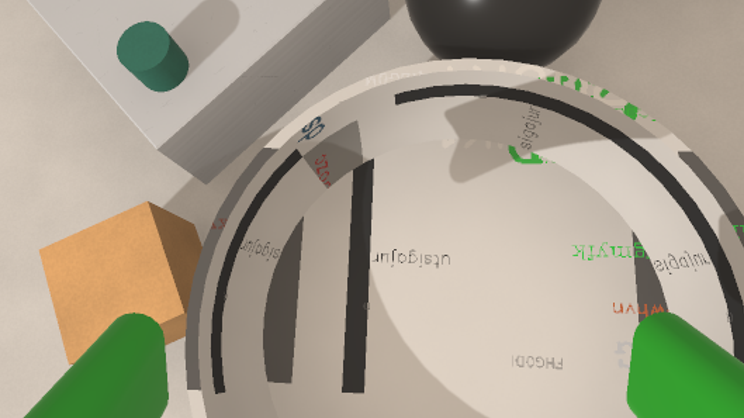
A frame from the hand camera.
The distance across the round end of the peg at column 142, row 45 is 1.4cm.
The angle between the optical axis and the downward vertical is 14 degrees.
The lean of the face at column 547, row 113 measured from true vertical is 8 degrees.
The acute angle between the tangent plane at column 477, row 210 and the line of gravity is 90 degrees.
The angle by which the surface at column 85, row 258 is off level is 0 degrees.
